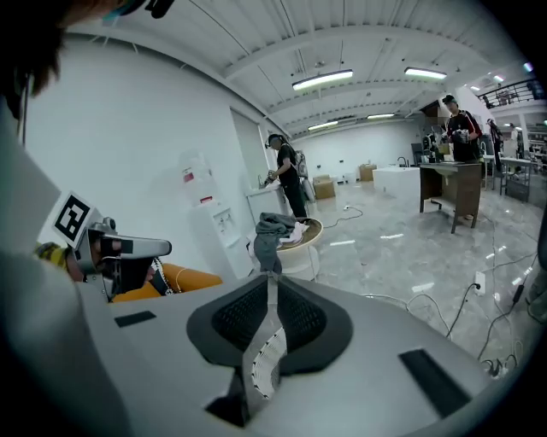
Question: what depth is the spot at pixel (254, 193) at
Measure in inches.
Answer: ~72.6 in

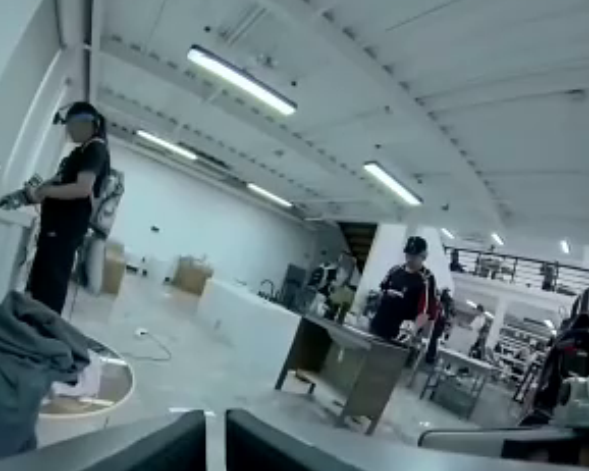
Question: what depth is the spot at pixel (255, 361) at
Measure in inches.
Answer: ~114.3 in

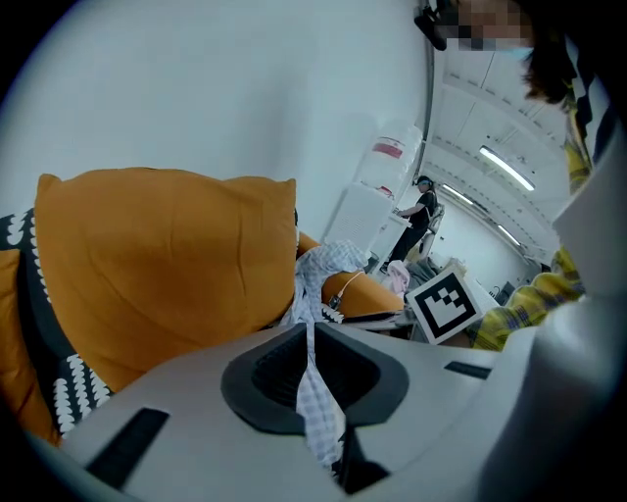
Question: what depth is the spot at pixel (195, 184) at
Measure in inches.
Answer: ~7.6 in

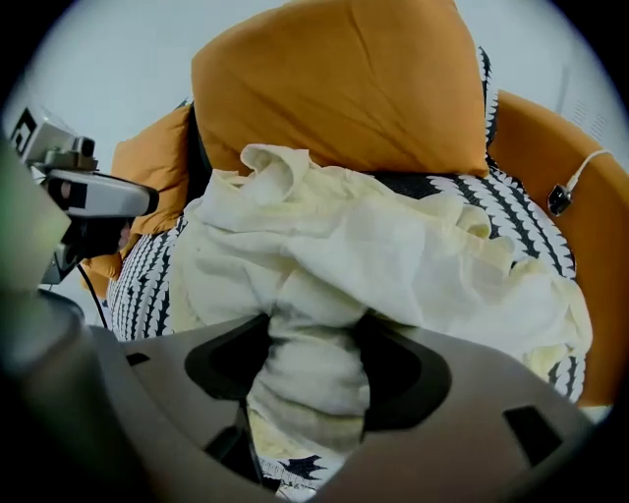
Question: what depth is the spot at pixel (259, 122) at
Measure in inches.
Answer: ~5.9 in

